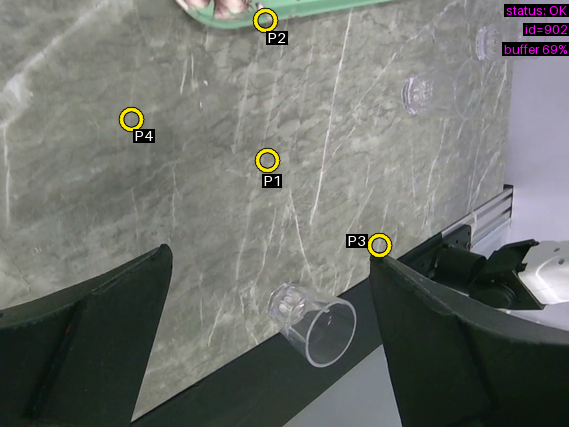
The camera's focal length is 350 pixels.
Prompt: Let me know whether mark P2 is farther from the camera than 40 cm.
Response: No.

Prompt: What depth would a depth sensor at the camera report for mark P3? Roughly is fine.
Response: 45 cm.

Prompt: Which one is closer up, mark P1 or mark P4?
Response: Mark P4.

